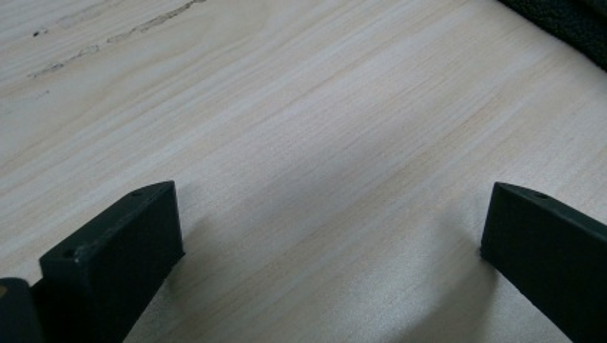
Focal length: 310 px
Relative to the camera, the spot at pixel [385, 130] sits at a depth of 11.4 centimetres.
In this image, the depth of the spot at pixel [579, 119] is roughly 11.6 centimetres.
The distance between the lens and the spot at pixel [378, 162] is 10.9 centimetres.
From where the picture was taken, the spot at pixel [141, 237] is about 6.6 centimetres away.
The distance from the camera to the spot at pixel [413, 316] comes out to 8.7 centimetres.
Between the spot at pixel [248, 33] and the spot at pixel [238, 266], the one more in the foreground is the spot at pixel [238, 266].
